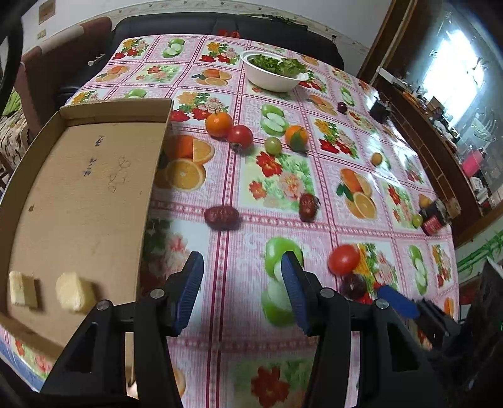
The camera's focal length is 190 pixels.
**Question:** After rotating the photo 90 degrees clockwise, is the wrinkled red date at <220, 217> higher or lower than the red tomato at <345, 258>?
[A] lower
[B] higher
**Answer:** [B]

**Question:** Going by the picture, should the red tomato at <345, 258> be shifted left or right to make it less off-centre?
[A] right
[B] left
**Answer:** [B]

**Question:** Suppose the arm on whichever side of the frame is closer handles the cardboard tray at <84, 194>. Is that the right-side arm?
[A] no
[B] yes
**Answer:** [A]

